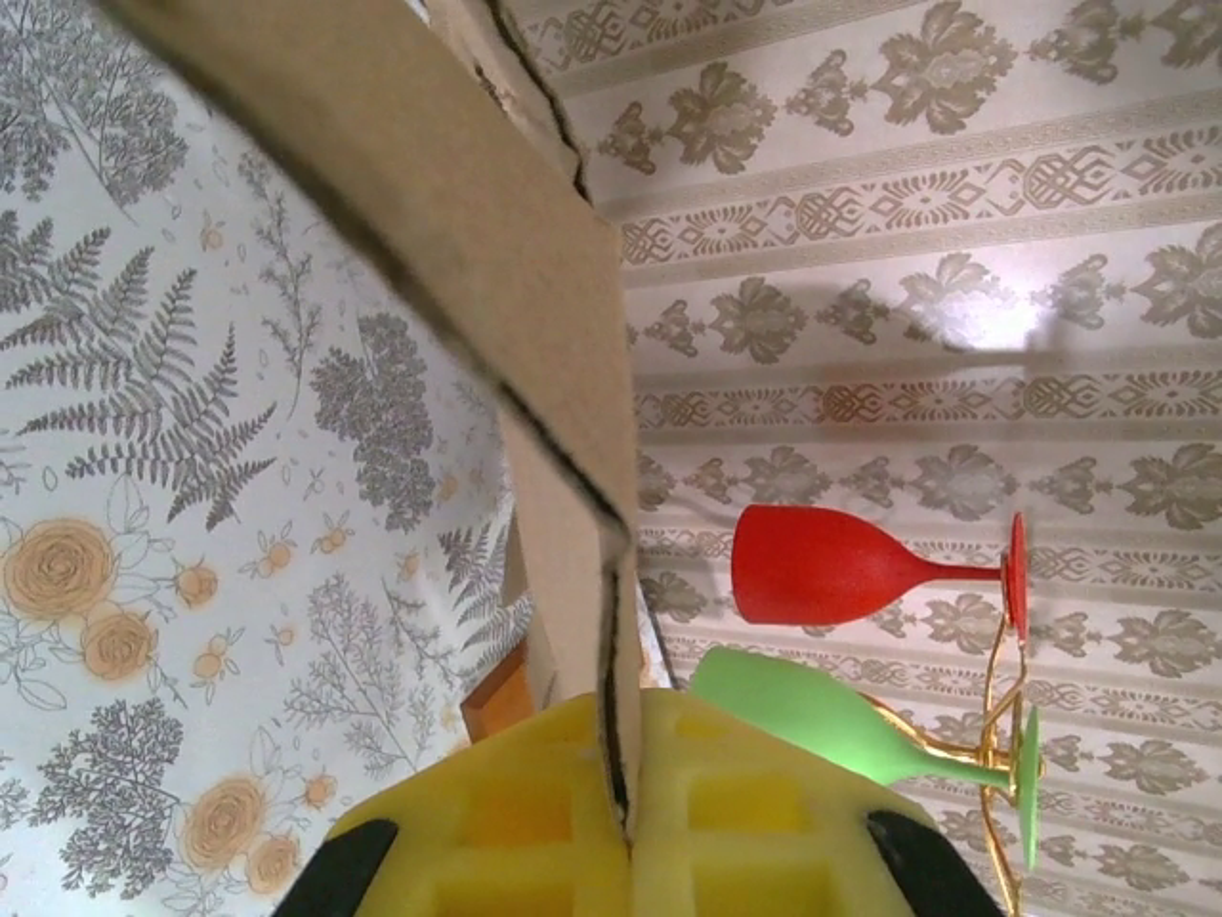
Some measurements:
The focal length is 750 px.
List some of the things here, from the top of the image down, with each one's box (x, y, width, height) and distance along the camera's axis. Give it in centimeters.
red plastic goblet: [731, 504, 296, 136]; 47.0 cm
green plastic goblet: [689, 646, 321, 145]; 39.7 cm

